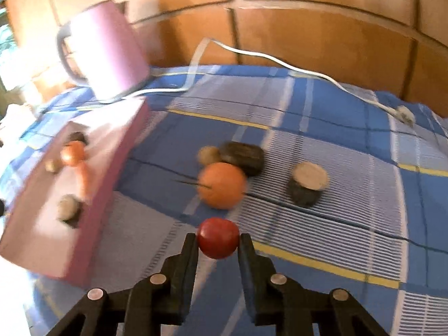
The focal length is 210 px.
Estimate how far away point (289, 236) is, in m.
0.161
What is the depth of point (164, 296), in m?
0.070
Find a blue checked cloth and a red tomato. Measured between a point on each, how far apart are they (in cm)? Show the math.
Blue checked cloth: at (386, 253), depth: about 13.0 cm
Red tomato: at (217, 233), depth: about 11.1 cm
Offset in the image plane: about 15.2 cm
Depth offset = 13.0 - 11.1 = 1.9 cm
Total distance = sqrt(offset in the image plane^2 + depth offset^2) = sqrt(15.2^2 + 1.9^2) = 15.3 cm
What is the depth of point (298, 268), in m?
0.143
